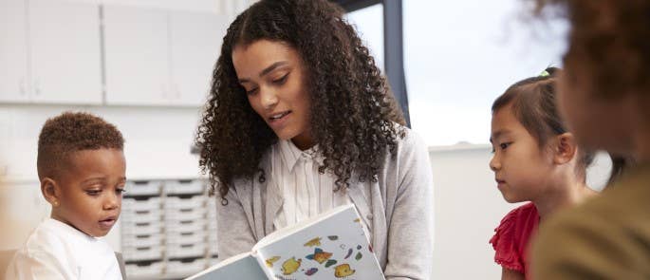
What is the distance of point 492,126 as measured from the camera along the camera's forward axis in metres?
1.48

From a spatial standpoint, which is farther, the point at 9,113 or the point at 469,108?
the point at 9,113

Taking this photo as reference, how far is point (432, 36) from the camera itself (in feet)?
11.8

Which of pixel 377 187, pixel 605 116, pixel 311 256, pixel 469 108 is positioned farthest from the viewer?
pixel 469 108

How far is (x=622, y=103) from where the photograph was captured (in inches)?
16.9

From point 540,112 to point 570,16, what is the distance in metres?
1.02

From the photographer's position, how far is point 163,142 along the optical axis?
188 inches

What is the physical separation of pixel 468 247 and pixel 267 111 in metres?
1.98

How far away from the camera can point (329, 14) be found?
4.83 ft

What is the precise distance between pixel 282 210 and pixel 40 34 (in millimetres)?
3189

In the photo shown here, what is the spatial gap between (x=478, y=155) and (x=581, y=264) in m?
2.67

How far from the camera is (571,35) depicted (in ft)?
1.45

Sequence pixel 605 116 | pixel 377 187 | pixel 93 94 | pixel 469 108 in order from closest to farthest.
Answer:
pixel 605 116 < pixel 377 187 < pixel 469 108 < pixel 93 94

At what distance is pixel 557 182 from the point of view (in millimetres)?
1421

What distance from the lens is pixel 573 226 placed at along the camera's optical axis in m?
0.42

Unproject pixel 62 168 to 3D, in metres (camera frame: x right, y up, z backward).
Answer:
(-0.58, -0.06, -1.47)

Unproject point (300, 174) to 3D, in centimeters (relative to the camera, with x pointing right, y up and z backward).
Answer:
(-5, -8, -148)

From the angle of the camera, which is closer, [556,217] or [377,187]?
[556,217]

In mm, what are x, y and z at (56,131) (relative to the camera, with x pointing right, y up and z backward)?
(-613, 19, -1530)

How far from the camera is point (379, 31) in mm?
4082

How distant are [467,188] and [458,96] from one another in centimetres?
51

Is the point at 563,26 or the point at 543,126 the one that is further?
the point at 543,126

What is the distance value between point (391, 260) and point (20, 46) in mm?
3385
